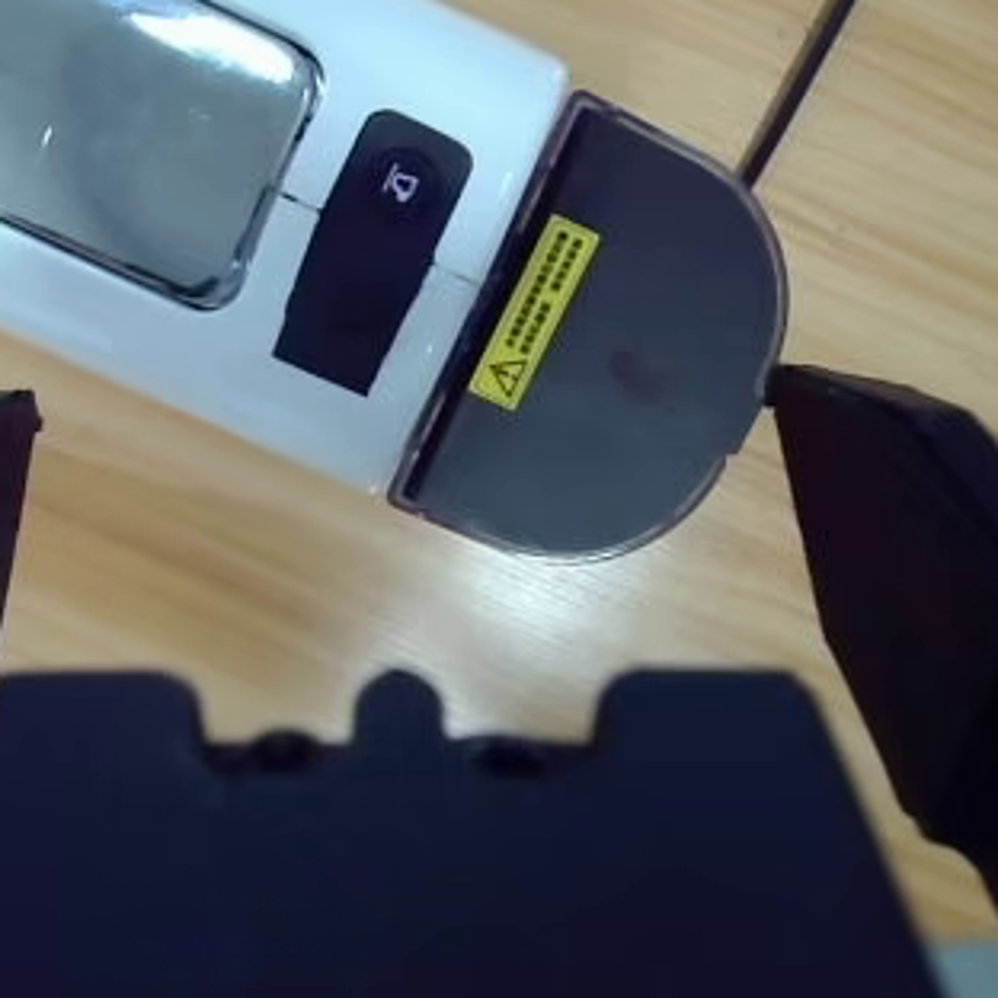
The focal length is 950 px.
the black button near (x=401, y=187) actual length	1.9 inches
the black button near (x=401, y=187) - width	0.8 inches
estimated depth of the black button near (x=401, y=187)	6.6 inches
